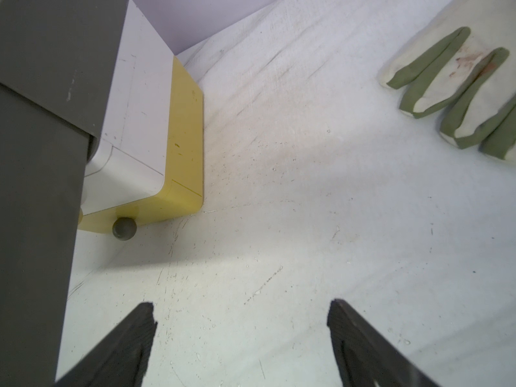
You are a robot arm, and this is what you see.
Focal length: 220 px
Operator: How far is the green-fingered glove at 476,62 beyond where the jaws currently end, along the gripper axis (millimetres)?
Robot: 165
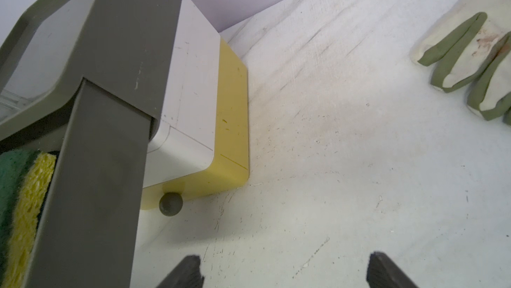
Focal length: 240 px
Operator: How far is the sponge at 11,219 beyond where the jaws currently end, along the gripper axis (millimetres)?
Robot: 62
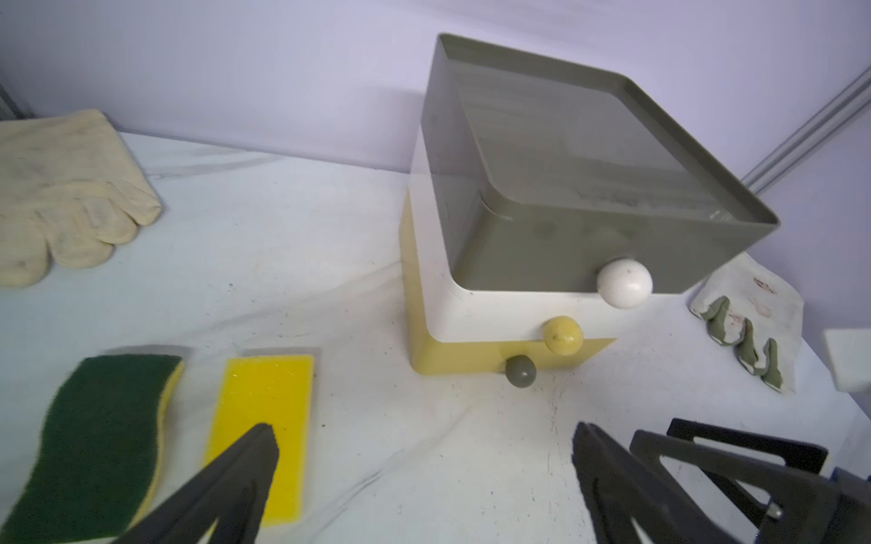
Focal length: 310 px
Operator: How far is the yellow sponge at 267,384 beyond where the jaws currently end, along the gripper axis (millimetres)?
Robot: 126
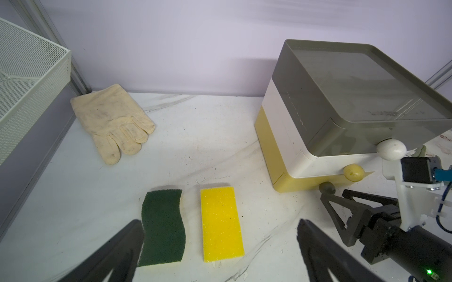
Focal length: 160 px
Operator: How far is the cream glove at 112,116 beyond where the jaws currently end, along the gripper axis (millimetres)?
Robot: 333
